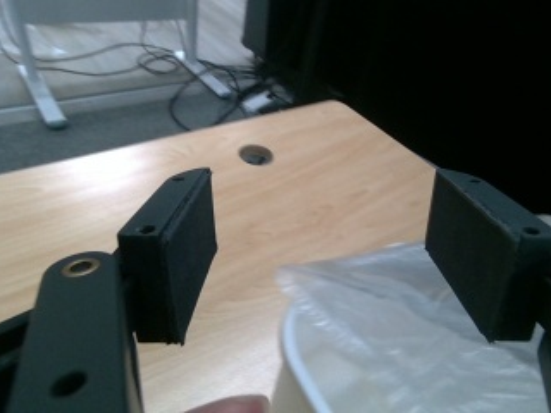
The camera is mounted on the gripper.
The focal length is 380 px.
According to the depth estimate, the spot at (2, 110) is 1458 mm from the camera.
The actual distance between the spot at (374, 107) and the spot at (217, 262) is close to 1224 mm.
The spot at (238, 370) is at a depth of 309 mm.
